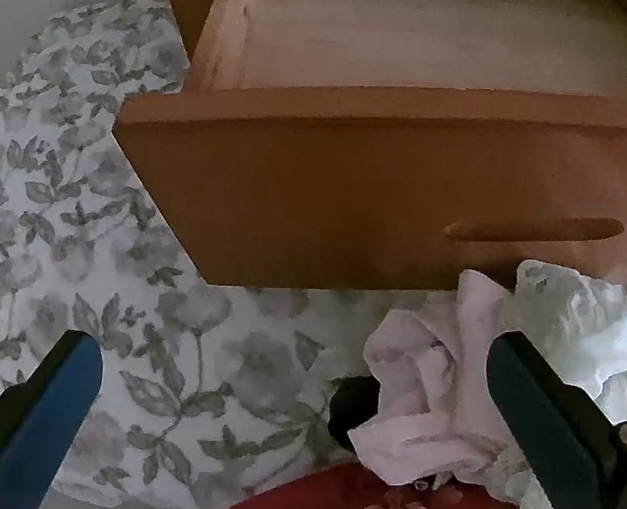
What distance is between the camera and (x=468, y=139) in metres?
0.16

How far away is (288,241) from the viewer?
9.16 inches

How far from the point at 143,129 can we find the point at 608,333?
215 mm

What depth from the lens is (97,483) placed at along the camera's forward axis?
33.9 cm

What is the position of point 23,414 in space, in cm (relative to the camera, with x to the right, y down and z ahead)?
(-5.4, 3.2, 7.4)

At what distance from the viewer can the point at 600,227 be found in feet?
0.68

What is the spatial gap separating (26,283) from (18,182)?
0.495 feet

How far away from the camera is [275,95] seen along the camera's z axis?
0.529ft

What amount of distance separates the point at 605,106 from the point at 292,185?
131 millimetres

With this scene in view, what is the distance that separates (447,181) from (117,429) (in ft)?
1.11

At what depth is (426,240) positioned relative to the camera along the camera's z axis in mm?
225

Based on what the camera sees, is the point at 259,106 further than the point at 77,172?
No

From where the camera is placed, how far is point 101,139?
51.7 centimetres

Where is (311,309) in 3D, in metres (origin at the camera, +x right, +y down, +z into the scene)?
(-0.002, 0.047, 0.405)

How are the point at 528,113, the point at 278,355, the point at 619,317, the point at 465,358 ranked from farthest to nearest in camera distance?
the point at 278,355 → the point at 465,358 → the point at 619,317 → the point at 528,113

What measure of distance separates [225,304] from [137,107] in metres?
0.27

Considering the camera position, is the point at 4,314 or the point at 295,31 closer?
the point at 295,31

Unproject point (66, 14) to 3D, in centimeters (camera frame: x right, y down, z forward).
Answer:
(-43.9, -41.6, 67.1)

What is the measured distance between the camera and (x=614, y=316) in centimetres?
18.8

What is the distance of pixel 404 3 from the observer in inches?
13.06

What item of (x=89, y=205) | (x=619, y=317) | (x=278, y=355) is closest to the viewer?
(x=619, y=317)

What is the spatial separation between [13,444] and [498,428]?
205 millimetres

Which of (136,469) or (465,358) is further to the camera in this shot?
(136,469)
